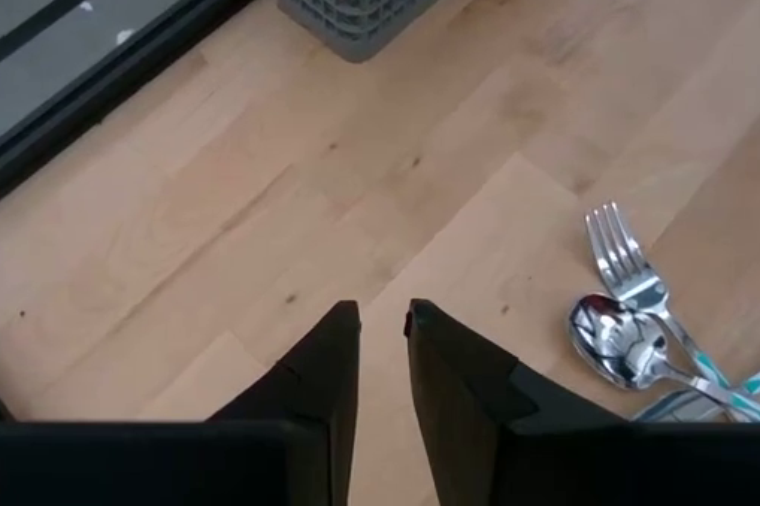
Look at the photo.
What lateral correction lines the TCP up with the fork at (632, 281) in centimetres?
14.7 right
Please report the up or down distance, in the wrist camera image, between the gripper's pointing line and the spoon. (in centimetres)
7.1 down
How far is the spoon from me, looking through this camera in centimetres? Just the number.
23.7
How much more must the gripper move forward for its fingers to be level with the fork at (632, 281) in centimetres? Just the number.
14.2
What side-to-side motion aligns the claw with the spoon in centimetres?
12.6 right
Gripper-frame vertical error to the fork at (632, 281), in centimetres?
5.3 down
